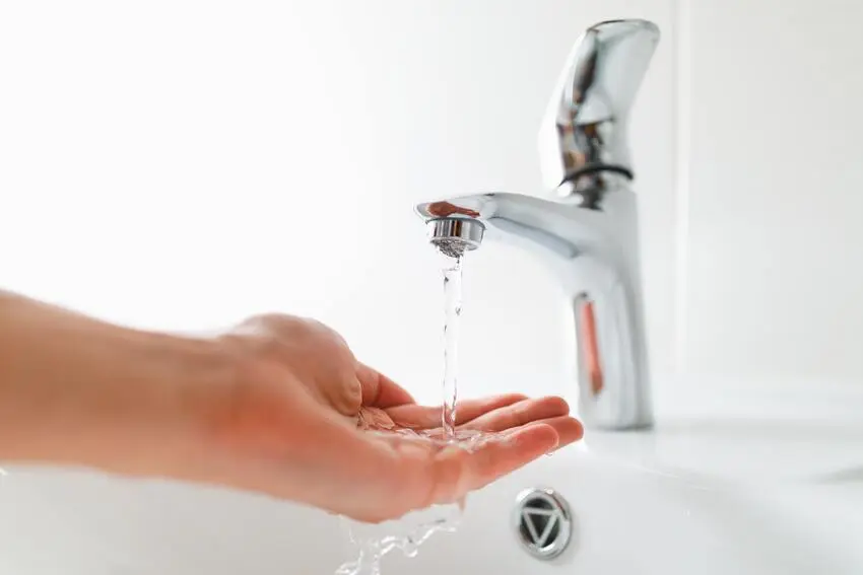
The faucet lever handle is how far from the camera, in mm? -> 512 millimeters
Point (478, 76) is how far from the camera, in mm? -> 694 millimeters
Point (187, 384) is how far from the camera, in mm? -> 405 millimeters
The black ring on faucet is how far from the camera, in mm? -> 523 millimeters
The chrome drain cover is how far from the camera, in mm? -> 504 millimeters
